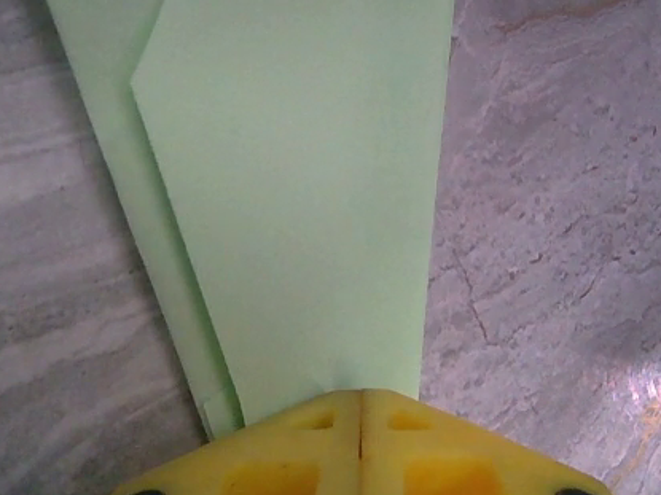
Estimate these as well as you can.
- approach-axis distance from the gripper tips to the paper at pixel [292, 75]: 0.5 inches
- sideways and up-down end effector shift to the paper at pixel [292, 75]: left 0.3 inches, then up 2.0 inches
